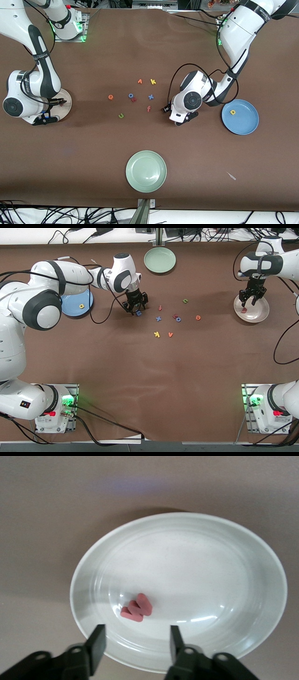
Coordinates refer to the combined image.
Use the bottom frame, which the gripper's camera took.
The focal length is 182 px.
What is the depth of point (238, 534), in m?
0.132
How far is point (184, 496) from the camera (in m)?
0.140
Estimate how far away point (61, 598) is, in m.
0.201
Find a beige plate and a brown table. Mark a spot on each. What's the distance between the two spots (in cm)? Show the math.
Beige plate: at (187, 563), depth ≈ 16.5 cm
Brown table: at (42, 512), depth ≈ 15.1 cm
Offset in the image plane ≈ 13.2 cm
Depth offset = 16.5 - 15.1 = 1.4 cm
Straight-line distance = √(offset in the image plane² + depth offset²) = √(13.2² + 1.4²) = 13.3 cm
